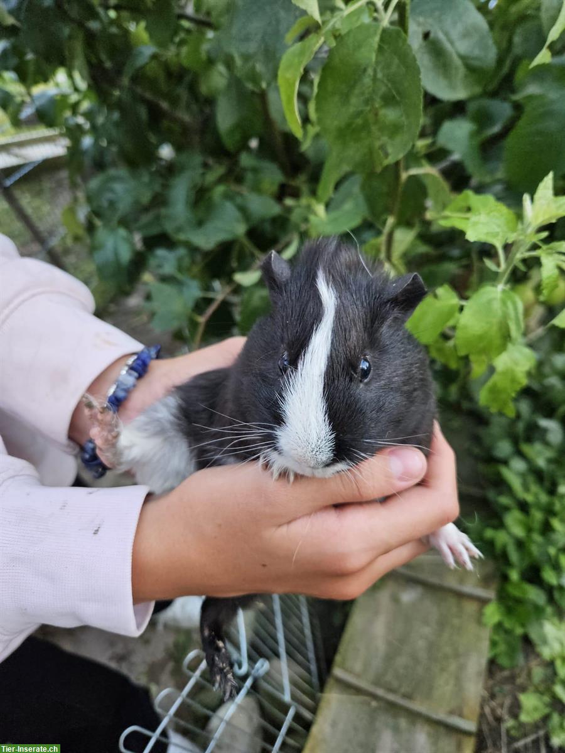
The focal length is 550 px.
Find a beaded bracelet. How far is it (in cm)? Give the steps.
Position in the image: (117, 399)
Endpoints: (88, 470), (153, 345)
Apparent size = sqrt((153 - 88)**2 + (470 - 345)**2) = 141 px
Actual size ~ 6.9 cm
Distance = focal length * actual size / apparent size = 550 * 6.9 / 141 = 26.9 cm
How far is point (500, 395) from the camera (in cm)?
19.9
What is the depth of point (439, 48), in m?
0.184
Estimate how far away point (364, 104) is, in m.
0.162
